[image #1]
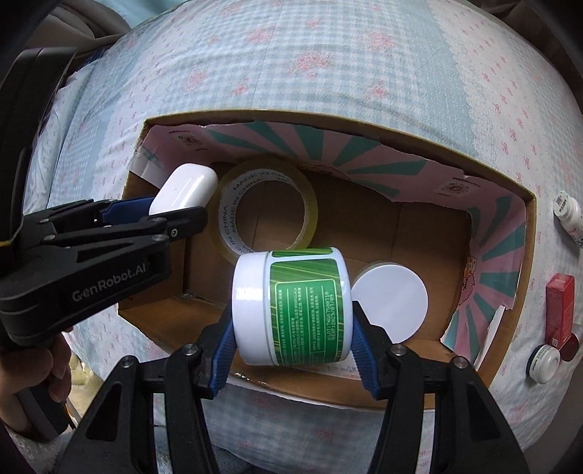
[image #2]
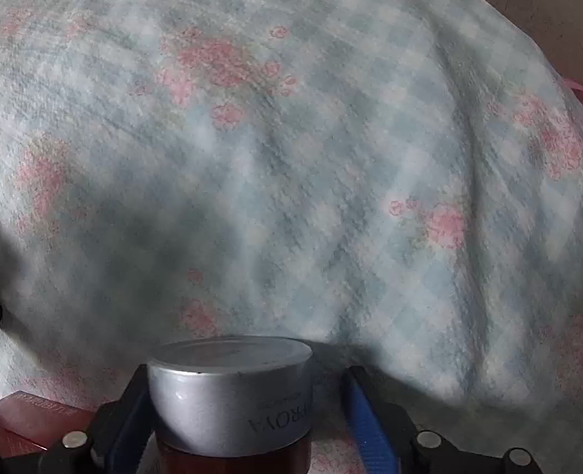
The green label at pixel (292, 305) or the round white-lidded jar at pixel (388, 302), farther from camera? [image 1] the round white-lidded jar
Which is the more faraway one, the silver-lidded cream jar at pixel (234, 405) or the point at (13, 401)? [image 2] the point at (13, 401)
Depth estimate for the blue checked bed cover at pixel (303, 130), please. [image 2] ~118 mm
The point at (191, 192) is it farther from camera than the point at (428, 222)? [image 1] no
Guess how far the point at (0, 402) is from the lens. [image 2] ~114 mm
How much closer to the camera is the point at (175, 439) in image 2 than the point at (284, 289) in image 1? 23 mm
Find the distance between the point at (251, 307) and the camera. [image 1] ~97 mm
